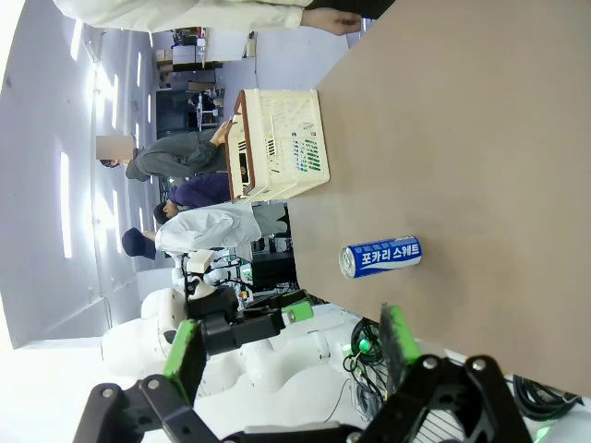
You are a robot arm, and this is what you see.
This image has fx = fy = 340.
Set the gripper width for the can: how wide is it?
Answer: 4.8 cm
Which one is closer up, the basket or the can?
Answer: the can
